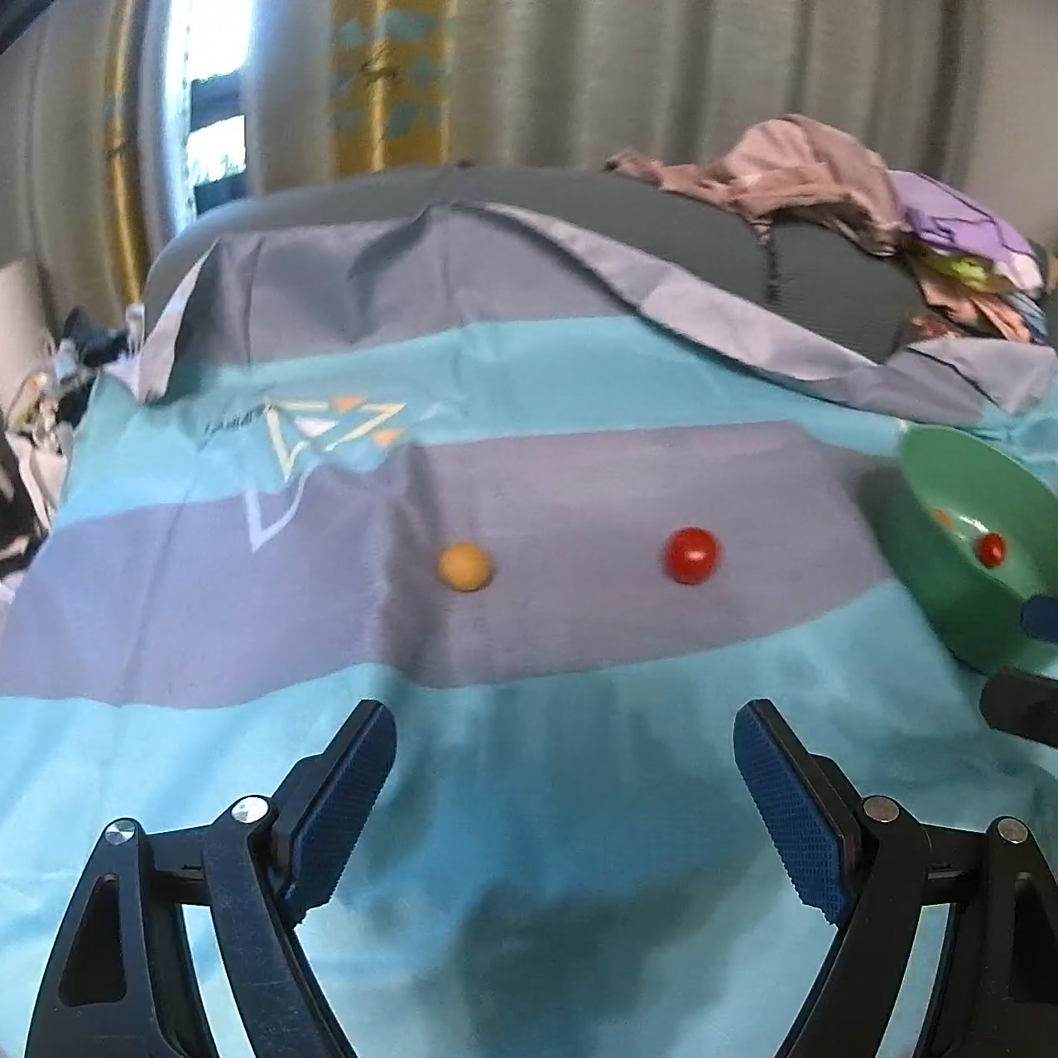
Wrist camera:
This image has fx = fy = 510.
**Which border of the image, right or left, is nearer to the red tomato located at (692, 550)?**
right

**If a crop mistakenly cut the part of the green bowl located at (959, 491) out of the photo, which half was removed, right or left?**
right

